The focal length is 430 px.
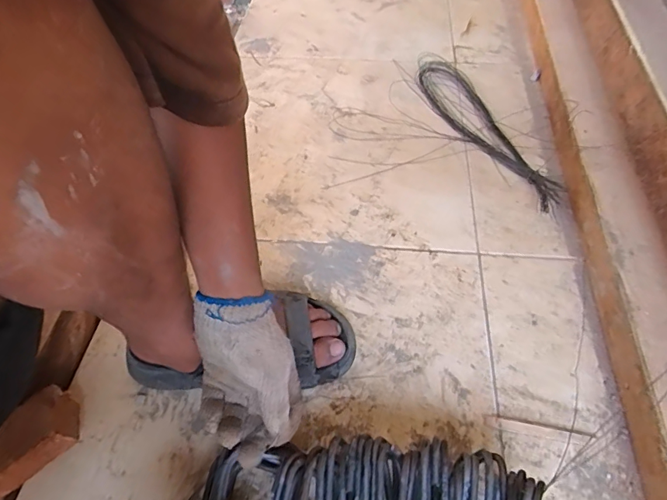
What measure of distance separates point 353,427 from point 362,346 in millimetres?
96

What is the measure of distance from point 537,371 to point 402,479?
0.761ft

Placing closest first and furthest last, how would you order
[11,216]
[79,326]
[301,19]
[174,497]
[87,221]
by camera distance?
1. [11,216]
2. [87,221]
3. [174,497]
4. [79,326]
5. [301,19]

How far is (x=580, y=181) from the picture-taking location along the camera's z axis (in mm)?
629

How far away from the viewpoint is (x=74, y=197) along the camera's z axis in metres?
0.20

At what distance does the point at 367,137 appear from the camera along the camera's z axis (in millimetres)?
751

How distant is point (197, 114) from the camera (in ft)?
0.92

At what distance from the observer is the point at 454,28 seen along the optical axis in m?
0.98

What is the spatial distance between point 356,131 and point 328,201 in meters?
0.17

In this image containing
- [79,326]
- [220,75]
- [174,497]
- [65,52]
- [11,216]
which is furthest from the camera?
[79,326]

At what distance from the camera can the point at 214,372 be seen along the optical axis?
400mm

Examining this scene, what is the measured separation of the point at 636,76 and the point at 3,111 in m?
0.76

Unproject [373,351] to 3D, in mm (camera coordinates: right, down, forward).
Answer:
(49, 125, 523)

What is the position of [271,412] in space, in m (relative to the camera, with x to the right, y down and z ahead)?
(-0.054, 0.140, 0.367)

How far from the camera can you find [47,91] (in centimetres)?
15.9

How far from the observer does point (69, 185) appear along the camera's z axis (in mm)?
192

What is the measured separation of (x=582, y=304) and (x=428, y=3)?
0.86 meters

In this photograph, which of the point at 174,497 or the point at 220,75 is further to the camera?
the point at 174,497

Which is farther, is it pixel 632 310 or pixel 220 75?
pixel 632 310

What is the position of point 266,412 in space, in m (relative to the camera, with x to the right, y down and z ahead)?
(-0.058, 0.140, 0.367)

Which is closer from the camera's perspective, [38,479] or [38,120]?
[38,120]

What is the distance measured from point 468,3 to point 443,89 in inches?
16.12

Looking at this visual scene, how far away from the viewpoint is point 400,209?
2.145ft
